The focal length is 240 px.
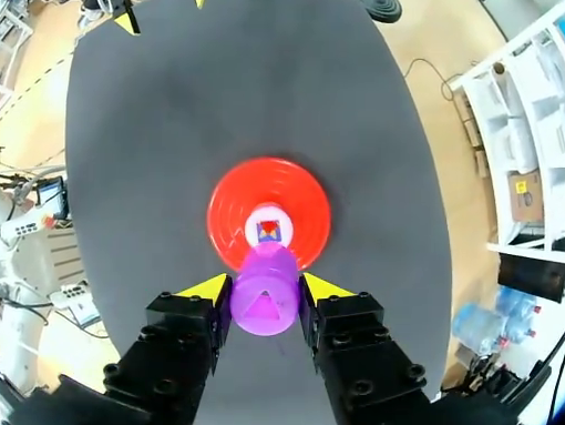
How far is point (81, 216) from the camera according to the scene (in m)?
0.320

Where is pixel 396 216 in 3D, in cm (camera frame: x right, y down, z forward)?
(17.9, 1.0, 34.1)

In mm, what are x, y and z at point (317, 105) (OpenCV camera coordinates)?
(55, -162, 331)

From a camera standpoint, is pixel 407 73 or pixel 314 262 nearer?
pixel 314 262

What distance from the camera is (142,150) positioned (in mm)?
322

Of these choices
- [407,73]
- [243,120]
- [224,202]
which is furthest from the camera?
[407,73]

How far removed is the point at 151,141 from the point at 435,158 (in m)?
1.351

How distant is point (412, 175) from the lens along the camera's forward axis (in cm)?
34.0

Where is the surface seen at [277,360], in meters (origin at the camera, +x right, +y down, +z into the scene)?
(-0.006, 0.249, 0.338)

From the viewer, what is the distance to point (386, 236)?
0.341 metres

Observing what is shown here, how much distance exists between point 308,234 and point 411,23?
1.775m

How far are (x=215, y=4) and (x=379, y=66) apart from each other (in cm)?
34.3

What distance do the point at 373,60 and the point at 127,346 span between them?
70.9cm

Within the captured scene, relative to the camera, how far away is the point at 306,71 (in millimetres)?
328

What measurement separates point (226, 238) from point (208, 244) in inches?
1.68

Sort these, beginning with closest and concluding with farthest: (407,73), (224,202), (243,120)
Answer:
(224,202)
(243,120)
(407,73)

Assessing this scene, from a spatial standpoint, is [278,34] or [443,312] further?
[443,312]

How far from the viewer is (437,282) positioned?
34.7 cm

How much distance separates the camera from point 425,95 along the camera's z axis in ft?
3.563

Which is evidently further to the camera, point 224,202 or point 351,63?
point 351,63

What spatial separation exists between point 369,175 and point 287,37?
276mm

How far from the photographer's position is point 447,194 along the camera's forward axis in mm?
1111

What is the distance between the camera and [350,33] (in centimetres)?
32.6
